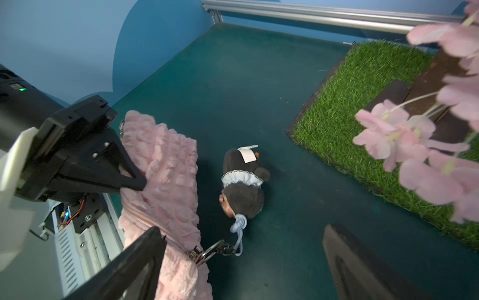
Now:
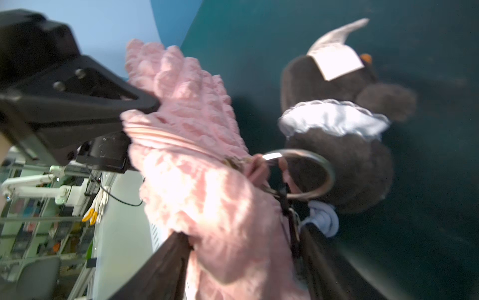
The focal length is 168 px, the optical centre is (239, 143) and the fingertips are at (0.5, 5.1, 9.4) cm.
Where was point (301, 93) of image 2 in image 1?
[235, 165]
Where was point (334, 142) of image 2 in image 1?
[246, 188]
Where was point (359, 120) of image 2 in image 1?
[254, 180]
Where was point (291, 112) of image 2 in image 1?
[230, 173]
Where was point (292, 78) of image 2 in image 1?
[231, 158]
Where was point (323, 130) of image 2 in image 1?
[243, 182]
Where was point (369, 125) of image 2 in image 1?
[257, 182]
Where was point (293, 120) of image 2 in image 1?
[230, 177]
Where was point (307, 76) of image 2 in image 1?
[237, 159]
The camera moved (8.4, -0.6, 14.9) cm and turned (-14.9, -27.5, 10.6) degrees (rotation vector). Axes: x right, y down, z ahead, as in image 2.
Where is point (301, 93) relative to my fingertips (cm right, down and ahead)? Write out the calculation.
In image 1: (235, 165)
Lens distortion: small, but non-square pixels can throw off triangulation
Depth ≈ 11.3 cm
Right of the camera ≈ 4.2 cm
Down from the camera ≈ -3.1 cm
Offset = (right, down, depth) - fingertips = (4.2, -3.1, 11.3) - (0.5, 5.1, 9.4) = (3.7, -8.2, 1.9) cm
Would closing now pinch that exact spot? no
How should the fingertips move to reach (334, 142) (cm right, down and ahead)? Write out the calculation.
In image 1: (246, 188)
Lens distortion: small
Corrected for the turn = (246, 188) rotated by (14.9, 27.5, -10.6) degrees = (339, 136)
Shift in y = 136 - 142 = -6 px, too small to triangulate
Depth ≈ 10.0 cm
Right of the camera = (x - centre x) * depth / focal length = (334 - 239) * 10.0 / 168 = 5.7 cm
Down from the camera = (y - centre y) * depth / focal length = (142 - 143) * 10.0 / 168 = -0.1 cm
Offset = (right, down, depth) - fingertips = (5.7, -0.1, 10.0) - (0.5, 5.1, 9.4) = (5.2, -5.2, 0.6) cm
Would closing now pinch that exact spot? no
